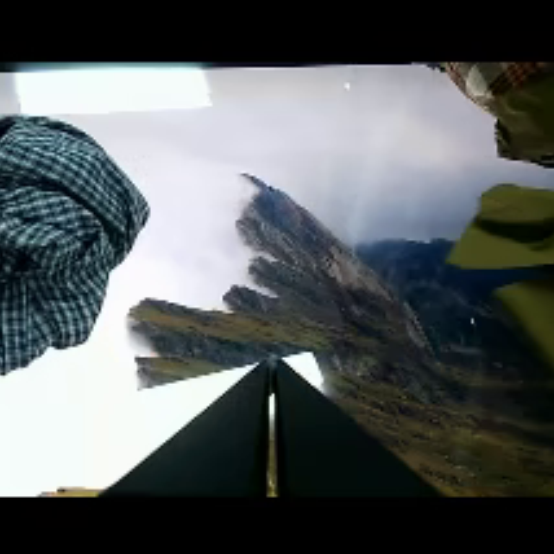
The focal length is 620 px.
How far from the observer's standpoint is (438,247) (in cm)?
87.8

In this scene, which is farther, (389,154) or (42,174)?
(389,154)

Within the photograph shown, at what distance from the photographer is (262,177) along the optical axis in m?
0.870

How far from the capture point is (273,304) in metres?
0.745

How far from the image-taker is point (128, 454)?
0.585m

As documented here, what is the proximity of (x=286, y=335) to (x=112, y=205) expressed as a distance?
0.243m

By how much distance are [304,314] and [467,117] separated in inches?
21.51

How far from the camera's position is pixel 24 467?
0.545m

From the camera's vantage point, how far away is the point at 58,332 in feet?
2.052

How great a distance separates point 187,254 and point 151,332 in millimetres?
122

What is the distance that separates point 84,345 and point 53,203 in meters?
0.151

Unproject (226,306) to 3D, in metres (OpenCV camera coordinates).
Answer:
(-0.059, 0.035, 0.724)

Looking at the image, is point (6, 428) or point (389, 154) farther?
point (389, 154)

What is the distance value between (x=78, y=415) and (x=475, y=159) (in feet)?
2.430

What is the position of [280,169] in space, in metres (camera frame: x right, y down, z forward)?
(0.005, -0.153, 0.890)

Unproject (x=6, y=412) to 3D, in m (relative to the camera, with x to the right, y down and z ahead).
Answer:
(-0.255, 0.128, 0.575)

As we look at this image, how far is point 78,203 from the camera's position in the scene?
0.623 metres

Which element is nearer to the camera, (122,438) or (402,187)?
(122,438)

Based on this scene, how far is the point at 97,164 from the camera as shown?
646 millimetres

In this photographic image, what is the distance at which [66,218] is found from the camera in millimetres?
604

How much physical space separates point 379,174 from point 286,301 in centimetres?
29.6
